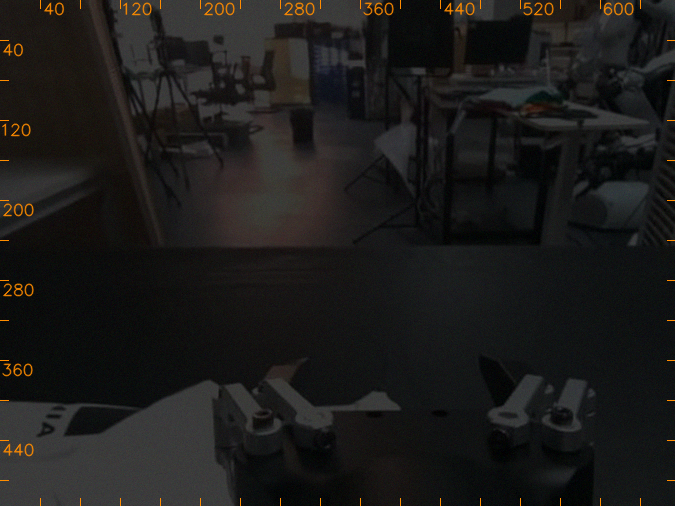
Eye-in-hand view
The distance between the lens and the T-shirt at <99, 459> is 0.30 m.
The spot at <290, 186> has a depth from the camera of 3.67 m.
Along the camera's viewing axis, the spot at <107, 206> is 1.25 m out.
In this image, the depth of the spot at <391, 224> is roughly 2.64 m.
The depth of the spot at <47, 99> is 1.38 m.
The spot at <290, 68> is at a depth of 6.10 m.
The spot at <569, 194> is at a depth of 1.54 m.
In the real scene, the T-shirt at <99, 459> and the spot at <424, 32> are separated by 2.08 m, point to point.
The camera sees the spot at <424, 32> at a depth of 1.98 m.
